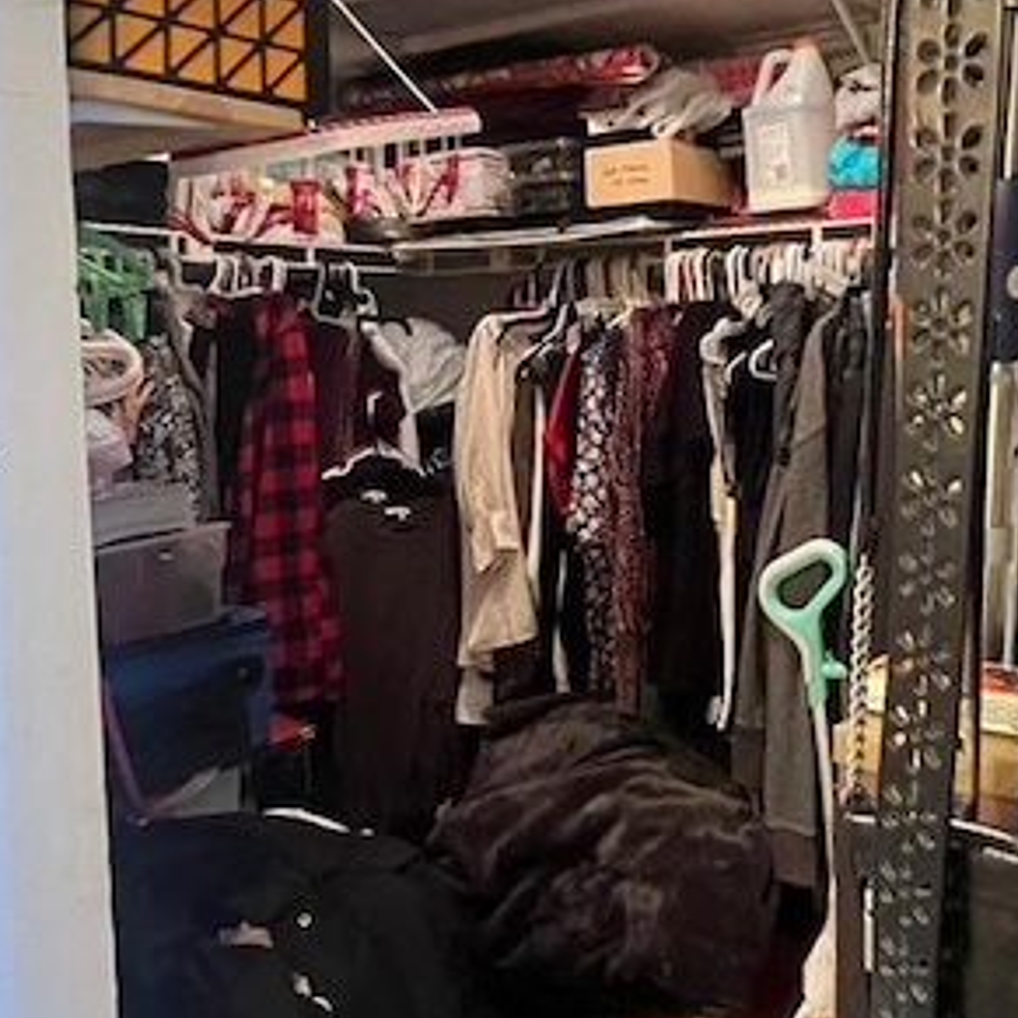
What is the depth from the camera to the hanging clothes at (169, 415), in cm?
202.3
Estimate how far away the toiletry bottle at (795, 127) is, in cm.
213.5
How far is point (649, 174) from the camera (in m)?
2.199
